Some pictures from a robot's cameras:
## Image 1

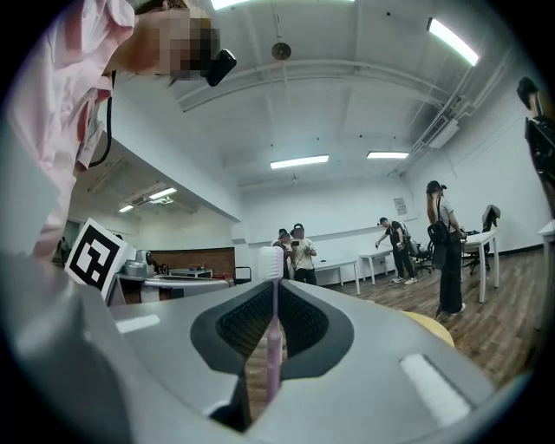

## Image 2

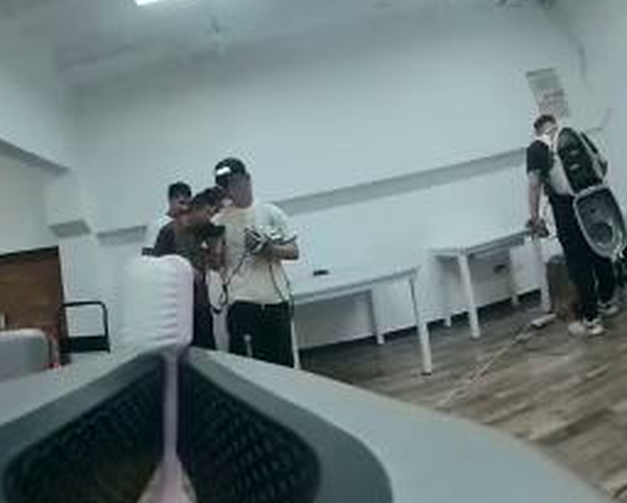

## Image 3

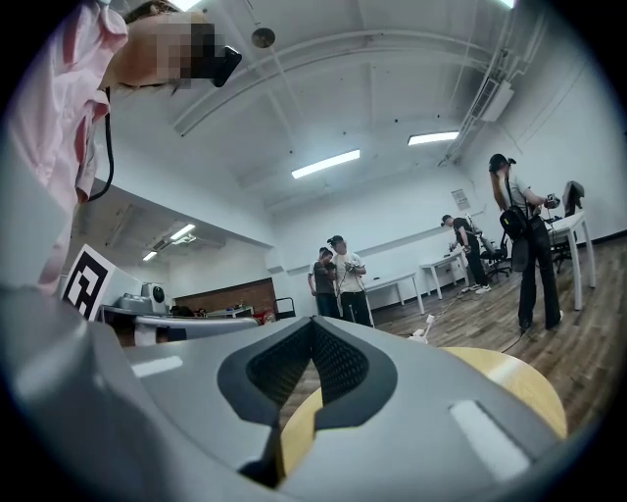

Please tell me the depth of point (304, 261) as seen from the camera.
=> 3.56 meters
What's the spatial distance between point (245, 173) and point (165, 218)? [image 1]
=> 4.17 meters
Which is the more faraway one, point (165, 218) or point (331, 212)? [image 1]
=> point (165, 218)
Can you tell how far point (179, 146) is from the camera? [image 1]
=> 1.55 meters
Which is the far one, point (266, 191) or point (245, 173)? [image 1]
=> point (266, 191)
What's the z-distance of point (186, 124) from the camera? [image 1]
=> 1.61 meters
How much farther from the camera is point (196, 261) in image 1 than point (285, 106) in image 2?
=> 0.59 meters
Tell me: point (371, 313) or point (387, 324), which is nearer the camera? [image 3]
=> point (387, 324)
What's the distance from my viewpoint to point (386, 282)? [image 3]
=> 2.26 meters
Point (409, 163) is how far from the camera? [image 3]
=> 2.87 meters
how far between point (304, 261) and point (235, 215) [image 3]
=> 1.85 meters
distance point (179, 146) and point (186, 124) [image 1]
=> 0.48 meters
